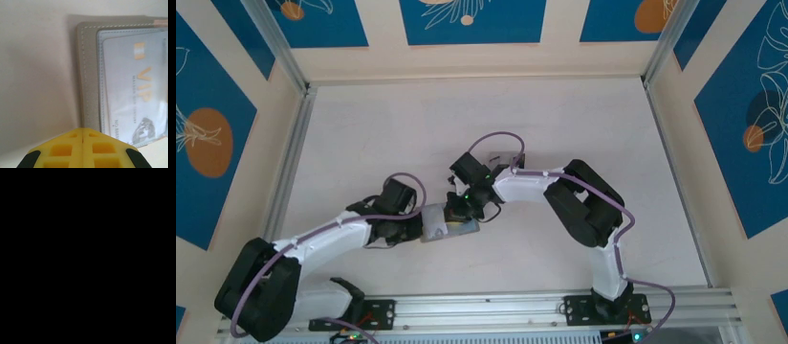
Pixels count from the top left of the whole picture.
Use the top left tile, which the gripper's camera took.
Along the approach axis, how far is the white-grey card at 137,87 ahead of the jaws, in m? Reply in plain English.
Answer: Around 0.019 m forward.
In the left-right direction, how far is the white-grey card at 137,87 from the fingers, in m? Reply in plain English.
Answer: It's 0.039 m to the right.
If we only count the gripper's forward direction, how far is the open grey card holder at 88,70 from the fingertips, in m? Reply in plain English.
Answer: That'd be 0.014 m.
